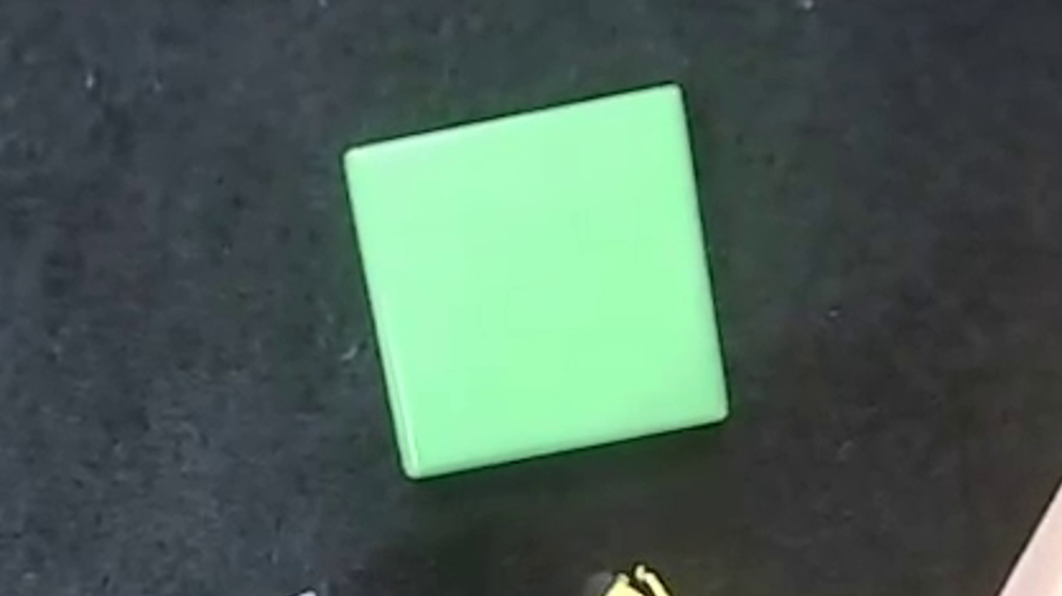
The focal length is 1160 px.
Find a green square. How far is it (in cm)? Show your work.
Pixel: (536, 281)
Endpoints: (509, 114), (575, 449)
Size in the image = sqrt((575 - 509)^2 + (449 - 114)^2) = 341 px
Actual size ≈ 3.5 cm
Distance = focal length * actual size / size in the image = 1160 * 3.5 / 341 = 11.9 cm
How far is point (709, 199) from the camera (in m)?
0.13
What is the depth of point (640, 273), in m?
0.12
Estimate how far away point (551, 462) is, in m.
0.13
